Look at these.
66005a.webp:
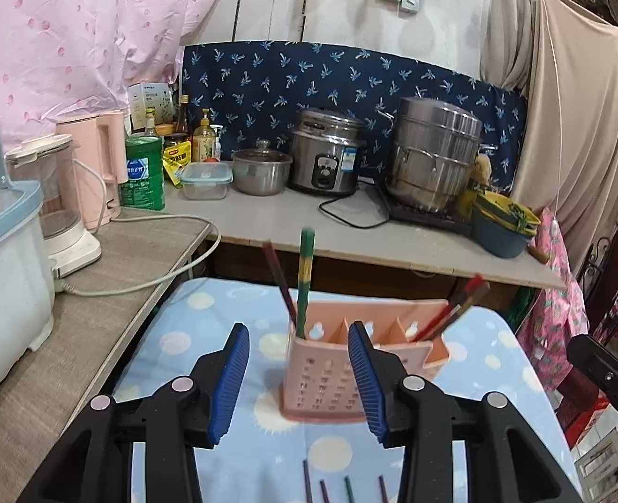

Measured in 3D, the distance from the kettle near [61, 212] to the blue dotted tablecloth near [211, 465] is 52.6 cm.
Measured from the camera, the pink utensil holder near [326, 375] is 26.3 cm away.
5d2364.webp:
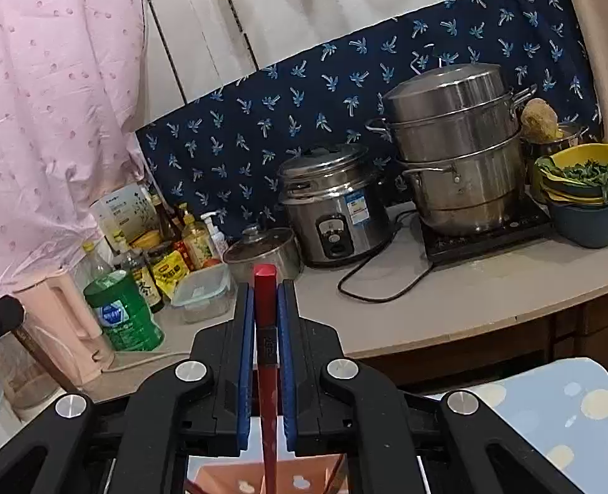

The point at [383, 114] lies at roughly 102.0 cm from the camera.
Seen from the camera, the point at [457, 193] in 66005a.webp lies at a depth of 78.3 cm.
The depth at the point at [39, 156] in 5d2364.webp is 84.0 cm.
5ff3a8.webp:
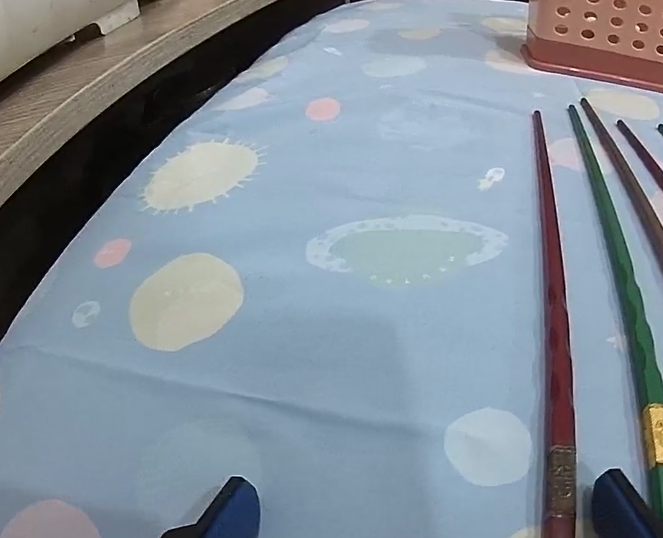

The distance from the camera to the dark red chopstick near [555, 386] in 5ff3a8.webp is 12.0 cm.
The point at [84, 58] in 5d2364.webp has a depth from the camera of 90.7 cm.
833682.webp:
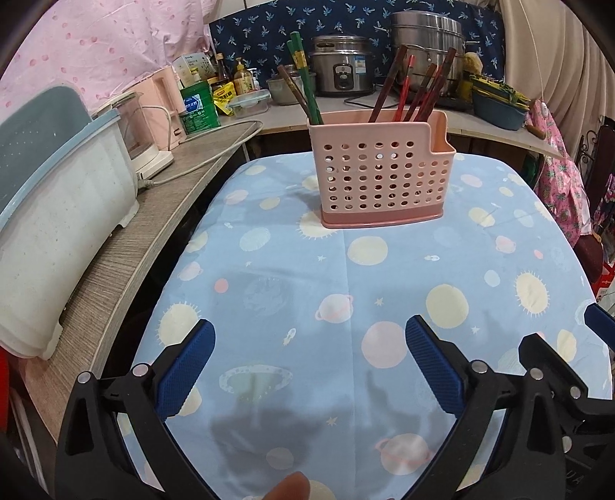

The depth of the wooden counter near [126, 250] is 26.9 cm.
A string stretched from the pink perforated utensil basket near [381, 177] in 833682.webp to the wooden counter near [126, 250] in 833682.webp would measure 36.1 cm.
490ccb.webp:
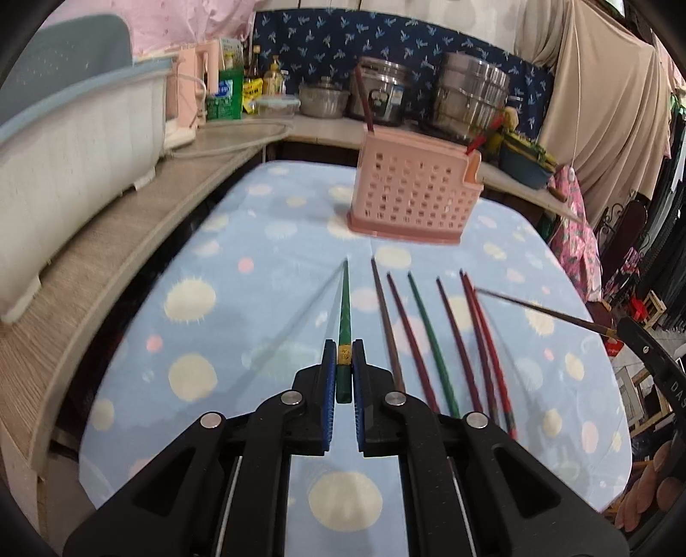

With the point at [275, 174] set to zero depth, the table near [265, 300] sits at -22.7 cm.
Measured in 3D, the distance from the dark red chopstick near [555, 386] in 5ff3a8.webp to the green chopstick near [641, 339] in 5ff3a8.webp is 3.7 cm.
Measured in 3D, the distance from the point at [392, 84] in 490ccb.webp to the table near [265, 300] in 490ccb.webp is 88.3 cm.
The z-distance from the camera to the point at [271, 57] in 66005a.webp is 90.2 cm.
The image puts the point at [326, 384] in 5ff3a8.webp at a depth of 13.7 cm.
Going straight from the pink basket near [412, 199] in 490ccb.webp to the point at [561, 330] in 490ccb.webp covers 30.2 cm.
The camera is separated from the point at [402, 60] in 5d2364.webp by 94.0 cm.
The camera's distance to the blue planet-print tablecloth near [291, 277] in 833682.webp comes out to 27.9 cm.
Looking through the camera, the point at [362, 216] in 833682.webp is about 31.0 cm away.
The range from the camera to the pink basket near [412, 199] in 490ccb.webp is 33.9 cm.
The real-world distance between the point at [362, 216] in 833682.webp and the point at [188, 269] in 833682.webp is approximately 25.7 cm.
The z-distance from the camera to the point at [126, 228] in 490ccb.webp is 22.4 cm.
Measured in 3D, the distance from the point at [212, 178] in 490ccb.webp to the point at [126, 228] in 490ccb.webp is 14.7 cm.
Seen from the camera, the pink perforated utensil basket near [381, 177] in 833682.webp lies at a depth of 26.6 cm.
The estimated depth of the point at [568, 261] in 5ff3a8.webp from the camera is 15.8 cm.
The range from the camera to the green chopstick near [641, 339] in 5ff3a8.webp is 12.5 cm.
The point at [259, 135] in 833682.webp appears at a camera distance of 62.3 cm.
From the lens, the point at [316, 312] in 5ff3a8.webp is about 15.8 cm away.
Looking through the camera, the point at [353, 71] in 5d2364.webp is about 98.1 cm away.
